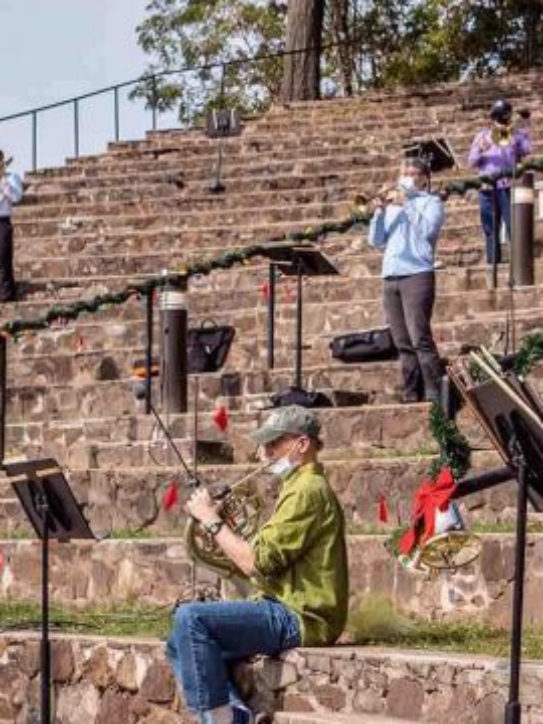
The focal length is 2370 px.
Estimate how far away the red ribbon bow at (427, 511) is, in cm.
877.0
